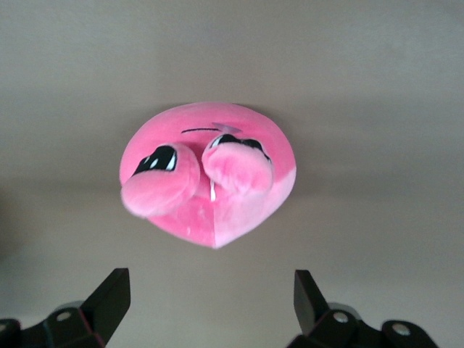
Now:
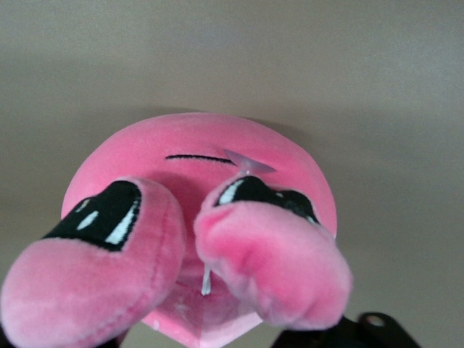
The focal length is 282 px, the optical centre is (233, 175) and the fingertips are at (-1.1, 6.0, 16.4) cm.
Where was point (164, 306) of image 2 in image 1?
[192, 216]
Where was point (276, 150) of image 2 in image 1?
[245, 120]
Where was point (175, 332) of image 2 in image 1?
[200, 232]
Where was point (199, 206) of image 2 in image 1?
[203, 153]
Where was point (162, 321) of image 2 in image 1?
[191, 227]
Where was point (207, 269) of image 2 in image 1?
[212, 184]
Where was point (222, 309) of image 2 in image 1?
[223, 209]
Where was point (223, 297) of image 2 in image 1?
[223, 202]
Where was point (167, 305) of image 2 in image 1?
[193, 215]
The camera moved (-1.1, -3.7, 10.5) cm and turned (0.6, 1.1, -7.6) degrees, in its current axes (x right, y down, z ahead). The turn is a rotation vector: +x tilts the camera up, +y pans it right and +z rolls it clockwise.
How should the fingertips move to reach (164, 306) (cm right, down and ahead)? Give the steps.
Match in image 1: (192, 216)
Lens distortion: small
Corrected for the turn = (192, 216) rotated by (-0.6, -1.1, 7.6) degrees = (181, 213)
Parallax in y = 213 − 306 = -93 px
Pixels from centre = 213 − 175 = 38 px
Depth = (focal length × move down − pixels from centre × move ahead) ÷ parallax = (282 × (-3.7) − 38 × 10.5) ÷ (-93) = (-1043.4 − 399) ÷ (-93) = -1442.4 ÷ (-93) = 15.5 cm
Right of the camera = (x − centre x) × depth ÷ focal length = (164 − 233) × 15.5 ÷ 282 = -3.8 cm
Down from the camera = (y − centre y) × depth ÷ focal length = (306 − 175) × 15.5 ÷ 282 = 7.2 cm
Offset = (right, down, depth) − fingertips = (-3.8, 7.2, 15.5) − (-1.1, 6.0, 16.4) = (-2.7, 1.2, -0.9) cm
Between the fingers? maybe
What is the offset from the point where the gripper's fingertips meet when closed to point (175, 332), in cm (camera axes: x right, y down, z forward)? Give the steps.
Match in image 1: (200, 232)
Lens distortion: small
Corrected for the turn = (200, 232) rotated by (-0.6, -1.1, 7.6) degrees = (187, 230)
Parallax in y = 230 − 332 = -102 px
Pixels from centre = 230 − 175 = 55 px
Depth = (focal length × move down − pixels from centre × move ahead) ÷ parallax = (282 × (-3.7) − 55 × 10.5) ÷ (-102) = (-1043.4 − 577.5) ÷ (-102) = -1620.9 ÷ (-102) = 15.9 cm
Right of the camera ≈ -3.3 cm
Down from the camera ≈ 9.0 cm
Offset = (right, down, depth) − fingertips = (-3.3, 9.0, 15.9) − (-1.1, 6.0, 16.4) = (-2.2, 3.0, -0.5) cm
Between the fingers? no
